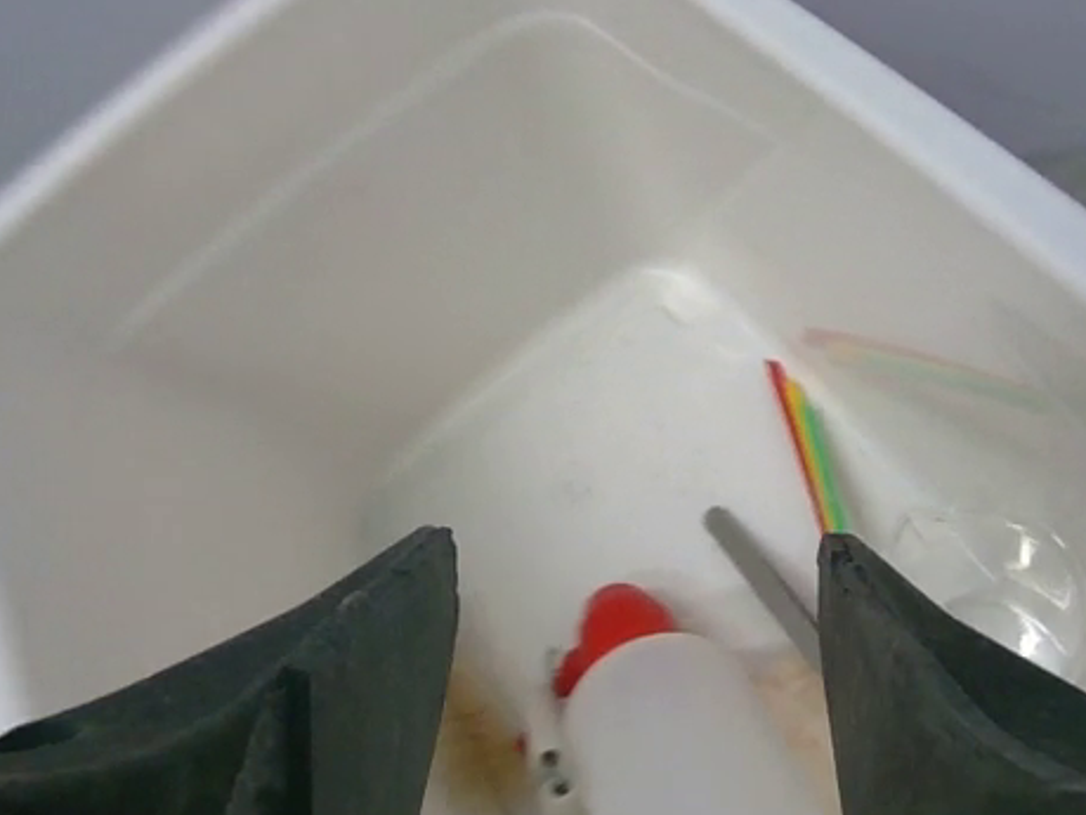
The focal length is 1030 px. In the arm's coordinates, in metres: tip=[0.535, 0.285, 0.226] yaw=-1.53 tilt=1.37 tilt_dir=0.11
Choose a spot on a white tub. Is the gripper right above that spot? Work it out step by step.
White tub: at (393, 282)
Where the gripper would land: (876, 778)
Error right in the picture ≈ -0.145 m
Error up in the picture ≈ 0.168 m
Picture right, in the arm's axes = (cos(yaw), sin(yaw)) = (cos(-1.53), sin(-1.53)) = (0.041, -0.999)
Picture up, in the arm's axes = (-sin(yaw), cos(yaw)) = (0.999, 0.041)
Move = error right * picture right + error up * picture up = -0.145 * (0.041, -0.999) + 0.168 * (0.999, 0.041) = (0.162, 0.152) m
Target = tip + move = (0.535, 0.285) + (0.162, 0.152) = (0.697, 0.437) m
Distance to move = sqrt(0.162^2 + 0.152^2) = 0.222 m
Lined up (within 0.02 m)? 0.222 >= 0.02, so no
